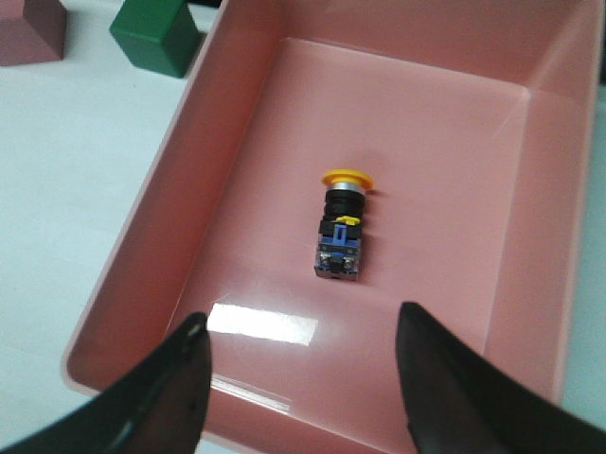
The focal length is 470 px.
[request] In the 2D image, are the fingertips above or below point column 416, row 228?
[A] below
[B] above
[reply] A
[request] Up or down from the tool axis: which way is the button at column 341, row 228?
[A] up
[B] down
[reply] B
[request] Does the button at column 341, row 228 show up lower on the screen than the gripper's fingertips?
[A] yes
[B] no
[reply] B
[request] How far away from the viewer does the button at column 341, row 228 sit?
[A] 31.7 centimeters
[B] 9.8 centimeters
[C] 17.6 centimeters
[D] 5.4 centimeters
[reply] A
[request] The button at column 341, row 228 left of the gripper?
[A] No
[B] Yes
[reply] A
